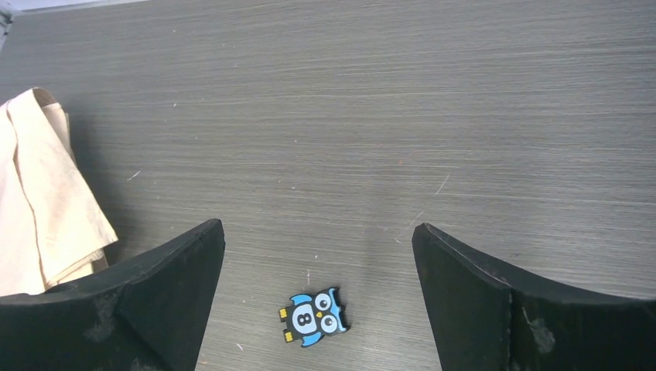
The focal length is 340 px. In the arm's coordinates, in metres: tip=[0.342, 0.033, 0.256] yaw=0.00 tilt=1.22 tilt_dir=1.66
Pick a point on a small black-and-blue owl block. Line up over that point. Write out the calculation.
Small black-and-blue owl block: pixel (312, 317)
Going straight down, the gripper lands at: (375, 275)
Offset right in the picture ≈ -0.067 m
Offset up in the picture ≈ -0.042 m
Picture right, in the arm's axes = (cos(yaw), sin(yaw)) = (cos(0.00), sin(0.00)) = (1.000, 0.000)
Picture up, in the arm's axes = (-sin(yaw), cos(yaw)) = (0.000, 1.000)
Move = offset right * picture right + offset up * picture up = -0.067 * (1.000, 0.000) + (-0.042) * (0.000, 1.000) = (-0.067, -0.042) m
Goal = tip + move = (0.342, 0.033) + (-0.067, -0.042) = (0.275, -0.009) m
Length of the move = sqrt((-0.067)^2 + (-0.042)^2) = 0.079 m
Lined up before the move (within 0.02 m)? 0.079 >= 0.02, so no
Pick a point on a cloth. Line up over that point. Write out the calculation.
Cloth: pixel (56, 228)
Going straight down, the gripper lands at: (375, 275)
Offset right in the picture ≈ -0.380 m
Offset up in the picture ≈ 0.060 m
Picture right, in the arm's axes = (cos(yaw), sin(yaw)) = (cos(0.00), sin(0.00)) = (1.000, 0.000)
Picture up, in the arm's axes = (-sin(yaw), cos(yaw)) = (0.000, 1.000)
Move = offset right * picture right + offset up * picture up = -0.380 * (1.000, 0.000) + 0.060 * (0.000, 1.000) = (-0.380, 0.060) m
Goal = tip + move = (0.342, 0.033) + (-0.380, 0.060) = (-0.038, 0.093) m
Length of the move = sqrt((-0.380)^2 + 0.060^2) = 0.385 m
Lined up before the move (within 0.02 m)? 0.385 >= 0.02, so no
